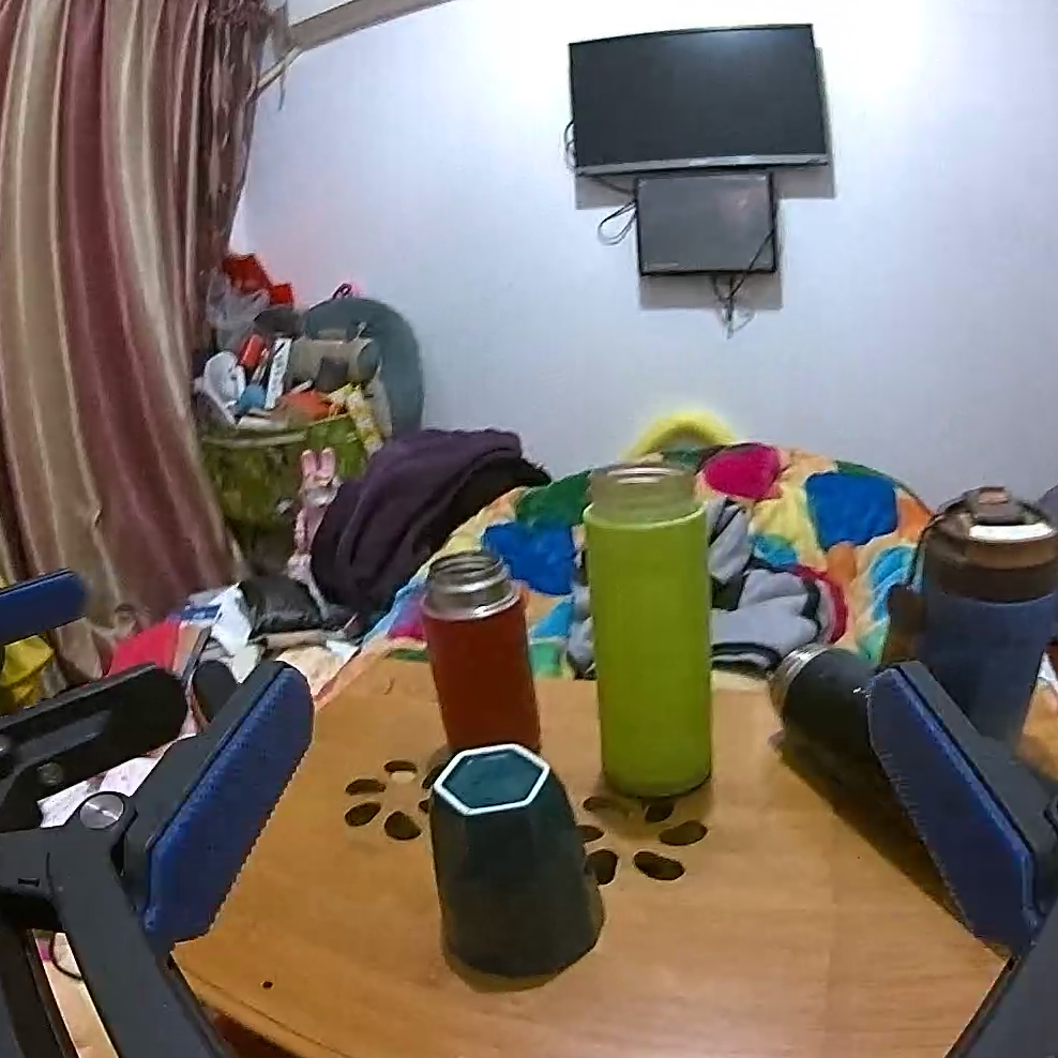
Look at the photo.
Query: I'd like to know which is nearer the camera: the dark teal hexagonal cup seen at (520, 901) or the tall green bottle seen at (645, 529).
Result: dark teal hexagonal cup
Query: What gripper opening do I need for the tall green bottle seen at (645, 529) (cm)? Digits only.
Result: 5.9
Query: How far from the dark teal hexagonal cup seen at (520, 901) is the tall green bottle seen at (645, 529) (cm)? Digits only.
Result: 17.5
